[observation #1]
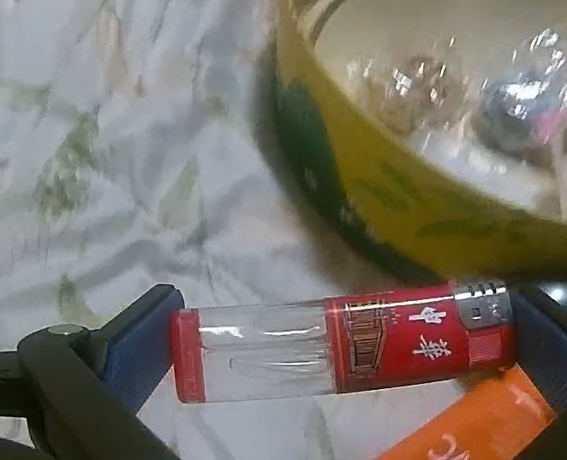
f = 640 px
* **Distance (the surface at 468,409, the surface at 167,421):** 11.4 centimetres
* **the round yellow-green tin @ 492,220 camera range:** 21.9 centimetres
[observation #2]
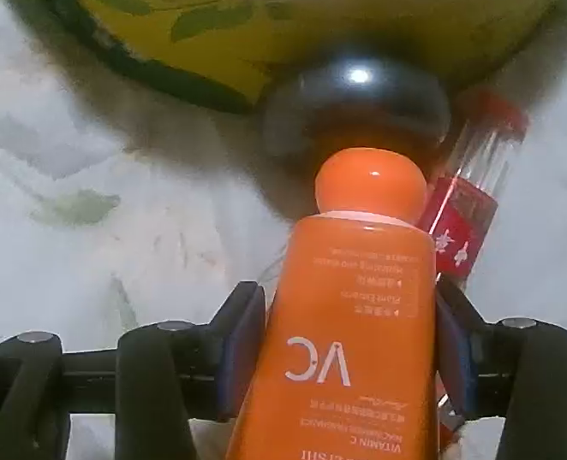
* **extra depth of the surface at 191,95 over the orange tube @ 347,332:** 9.6 centimetres
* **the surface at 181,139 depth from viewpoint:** 22.3 centimetres
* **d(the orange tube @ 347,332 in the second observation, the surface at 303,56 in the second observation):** 9.3 centimetres
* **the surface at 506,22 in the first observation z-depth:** 36.8 centimetres
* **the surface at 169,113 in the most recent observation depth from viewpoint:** 22.6 centimetres
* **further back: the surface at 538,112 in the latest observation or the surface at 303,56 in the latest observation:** The surface at 538,112 in the latest observation
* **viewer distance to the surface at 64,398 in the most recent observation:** 9.1 centimetres
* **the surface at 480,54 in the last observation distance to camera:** 21.1 centimetres
